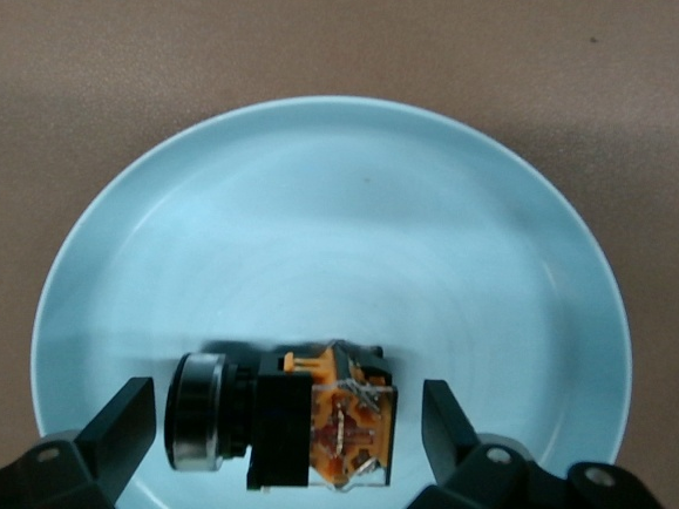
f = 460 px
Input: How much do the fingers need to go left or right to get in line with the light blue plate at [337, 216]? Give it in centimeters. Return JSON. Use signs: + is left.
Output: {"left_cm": -1.7}
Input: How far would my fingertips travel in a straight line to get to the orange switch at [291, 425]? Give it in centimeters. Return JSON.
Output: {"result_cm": 3.3}
